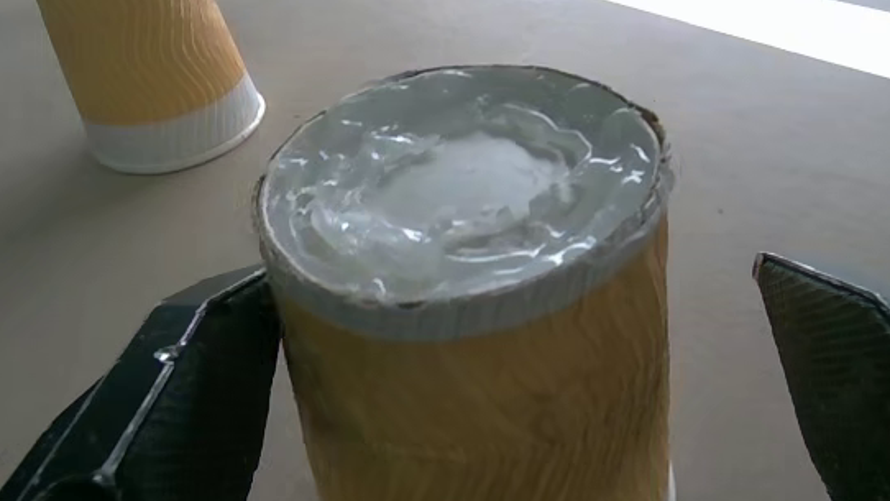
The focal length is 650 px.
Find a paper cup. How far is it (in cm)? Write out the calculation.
Location: (165, 92)
Endpoints: (59, 61), (214, 2)
Size in pixels = √((214 − 59)² + (61 − 2)²) = 166 px
Real size ≈ 6.0 cm
Depth = focal length × real size ÷ size in pixels = 650 × 6.0 ÷ 166 = 23.5 cm
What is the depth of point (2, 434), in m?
0.160
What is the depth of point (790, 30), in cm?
27.0
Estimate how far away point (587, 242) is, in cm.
7.4
